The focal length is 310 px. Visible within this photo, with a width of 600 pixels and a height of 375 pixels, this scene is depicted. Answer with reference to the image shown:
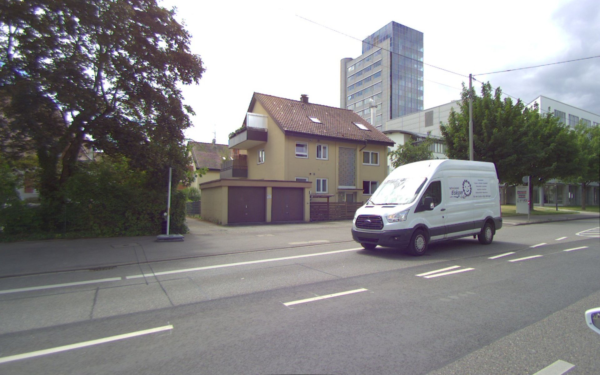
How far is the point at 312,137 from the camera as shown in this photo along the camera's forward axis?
24455mm

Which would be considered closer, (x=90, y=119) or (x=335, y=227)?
(x=90, y=119)

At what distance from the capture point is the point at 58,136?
9.19 meters

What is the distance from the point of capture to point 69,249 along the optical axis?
890 cm

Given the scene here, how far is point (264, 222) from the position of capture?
1882 centimetres

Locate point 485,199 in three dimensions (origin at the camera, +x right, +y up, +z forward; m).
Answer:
(6.16, -0.32, 10.33)

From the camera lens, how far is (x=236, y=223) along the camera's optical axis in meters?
18.2

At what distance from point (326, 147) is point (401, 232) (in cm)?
1817

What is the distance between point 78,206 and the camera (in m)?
11.0

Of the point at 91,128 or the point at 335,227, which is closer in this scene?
the point at 91,128

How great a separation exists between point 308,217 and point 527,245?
13.3 meters

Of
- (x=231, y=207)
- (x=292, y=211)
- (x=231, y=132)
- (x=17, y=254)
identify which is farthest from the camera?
(x=231, y=132)

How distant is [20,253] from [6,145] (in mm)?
4822

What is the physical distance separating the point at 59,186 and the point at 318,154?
1837cm

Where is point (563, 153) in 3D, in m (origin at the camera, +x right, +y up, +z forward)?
(23.88, 3.18, 28.17)

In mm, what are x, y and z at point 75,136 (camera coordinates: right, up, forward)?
(-8492, 1933, 11516)

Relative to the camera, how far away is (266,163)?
26.6 m

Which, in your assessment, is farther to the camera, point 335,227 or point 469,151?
point 469,151

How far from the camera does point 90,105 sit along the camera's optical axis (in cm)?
886

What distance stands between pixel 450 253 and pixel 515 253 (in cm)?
161

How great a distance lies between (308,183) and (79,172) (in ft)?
41.9

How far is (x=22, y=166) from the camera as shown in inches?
419

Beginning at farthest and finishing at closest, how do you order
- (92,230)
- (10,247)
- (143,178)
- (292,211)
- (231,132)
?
(231,132) > (292,211) > (143,178) > (92,230) > (10,247)
